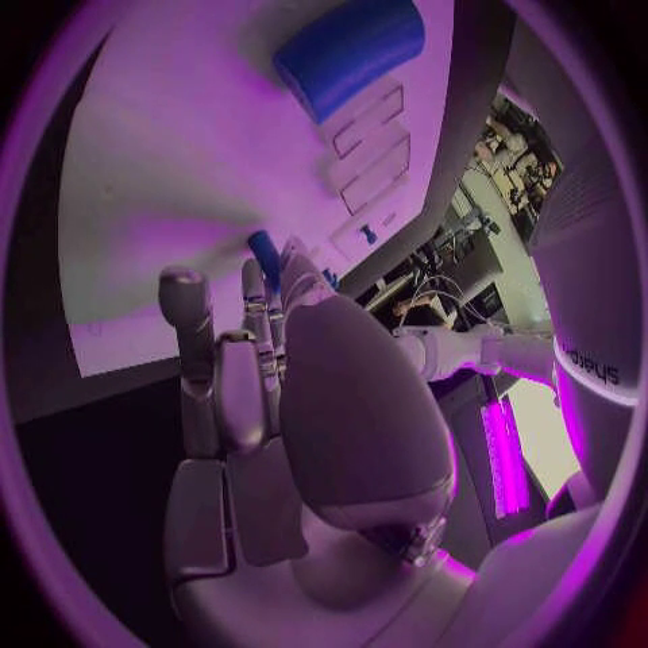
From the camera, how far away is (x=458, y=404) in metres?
1.990

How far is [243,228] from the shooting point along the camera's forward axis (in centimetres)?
12.5

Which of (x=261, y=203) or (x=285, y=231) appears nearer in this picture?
(x=261, y=203)

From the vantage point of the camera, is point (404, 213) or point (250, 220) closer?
point (250, 220)

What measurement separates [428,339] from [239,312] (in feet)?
1.267

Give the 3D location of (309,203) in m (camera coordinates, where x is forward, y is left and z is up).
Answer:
(0.143, 0.008, 0.083)

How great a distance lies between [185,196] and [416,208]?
1.101ft

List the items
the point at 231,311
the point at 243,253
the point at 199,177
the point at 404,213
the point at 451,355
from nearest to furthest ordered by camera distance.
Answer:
the point at 199,177, the point at 243,253, the point at 231,311, the point at 404,213, the point at 451,355

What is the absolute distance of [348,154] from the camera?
10.2 cm

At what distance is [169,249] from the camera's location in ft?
0.306

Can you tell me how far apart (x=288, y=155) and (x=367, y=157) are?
0.193 ft

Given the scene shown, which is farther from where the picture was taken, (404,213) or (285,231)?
(404,213)

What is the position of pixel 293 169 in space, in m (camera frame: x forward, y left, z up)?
(0.107, 0.018, 0.085)

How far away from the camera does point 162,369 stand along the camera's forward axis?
22.0 centimetres

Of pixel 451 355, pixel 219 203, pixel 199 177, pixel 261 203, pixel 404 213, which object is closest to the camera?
pixel 199 177

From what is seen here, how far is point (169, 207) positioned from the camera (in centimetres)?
7.3

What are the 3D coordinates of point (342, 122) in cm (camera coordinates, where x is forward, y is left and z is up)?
(8.5, -1.4, 10.0)

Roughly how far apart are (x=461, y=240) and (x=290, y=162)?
155.6 centimetres

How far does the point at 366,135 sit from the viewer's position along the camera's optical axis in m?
0.095

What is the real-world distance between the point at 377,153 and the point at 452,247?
1.480 meters

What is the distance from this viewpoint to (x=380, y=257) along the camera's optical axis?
16.38 inches

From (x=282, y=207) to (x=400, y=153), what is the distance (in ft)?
0.334

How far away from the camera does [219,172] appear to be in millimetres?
79
